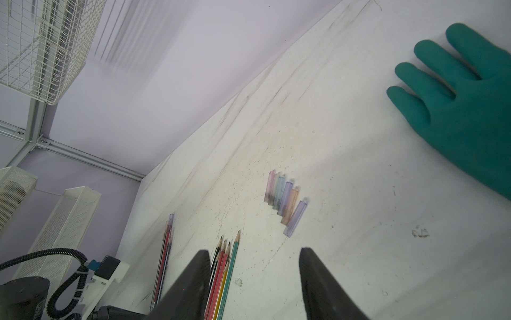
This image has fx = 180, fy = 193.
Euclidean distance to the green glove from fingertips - 8 inches
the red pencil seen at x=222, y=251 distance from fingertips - 9 inches
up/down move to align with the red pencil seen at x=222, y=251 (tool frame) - down by 7 inches
